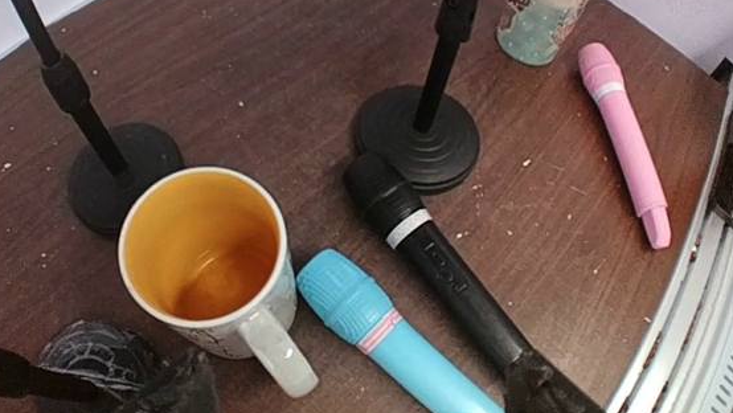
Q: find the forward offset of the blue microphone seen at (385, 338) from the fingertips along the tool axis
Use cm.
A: 12.9
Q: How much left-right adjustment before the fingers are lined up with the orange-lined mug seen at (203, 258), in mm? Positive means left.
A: 113
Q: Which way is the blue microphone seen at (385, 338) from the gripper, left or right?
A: right
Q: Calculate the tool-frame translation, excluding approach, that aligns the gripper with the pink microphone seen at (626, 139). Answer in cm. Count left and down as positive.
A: (-26.3, 6.7)
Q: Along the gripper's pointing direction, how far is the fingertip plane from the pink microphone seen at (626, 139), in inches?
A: 11.6
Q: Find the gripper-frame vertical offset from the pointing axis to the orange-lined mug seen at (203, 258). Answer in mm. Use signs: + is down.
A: 111
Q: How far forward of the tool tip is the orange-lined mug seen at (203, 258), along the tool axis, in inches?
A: 6.9
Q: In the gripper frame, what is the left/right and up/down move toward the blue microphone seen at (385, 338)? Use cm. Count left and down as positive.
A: (-1.6, 13.5)
